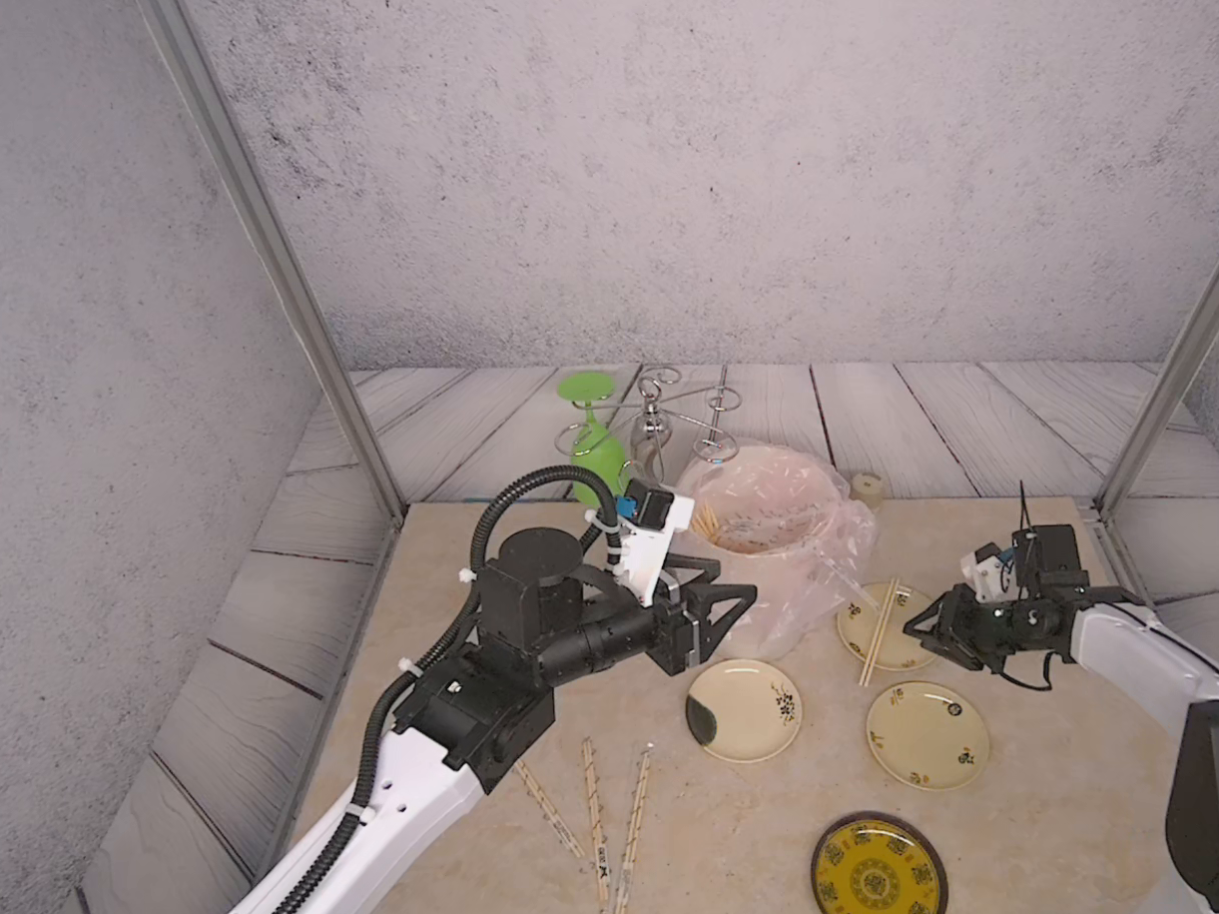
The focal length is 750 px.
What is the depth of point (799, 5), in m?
0.76
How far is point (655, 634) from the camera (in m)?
0.59
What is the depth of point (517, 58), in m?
0.79
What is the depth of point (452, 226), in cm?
92.9
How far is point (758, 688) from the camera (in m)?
1.00
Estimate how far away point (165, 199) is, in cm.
76.1
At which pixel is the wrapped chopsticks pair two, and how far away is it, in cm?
(604, 907), 83.1 cm
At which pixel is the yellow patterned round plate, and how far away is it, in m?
(881, 882), 0.848 m
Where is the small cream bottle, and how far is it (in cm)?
(870, 485), 111.1 cm
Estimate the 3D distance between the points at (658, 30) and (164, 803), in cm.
92.6
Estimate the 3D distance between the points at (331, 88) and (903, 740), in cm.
99.7
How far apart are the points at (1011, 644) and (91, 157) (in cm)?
98.8
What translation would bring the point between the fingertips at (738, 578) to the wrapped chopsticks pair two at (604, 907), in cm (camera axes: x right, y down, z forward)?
-14.1, 36.6, 17.2
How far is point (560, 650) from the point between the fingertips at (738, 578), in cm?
17.8
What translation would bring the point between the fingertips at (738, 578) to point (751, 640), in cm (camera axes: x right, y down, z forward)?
2.2, 7.5, 19.7
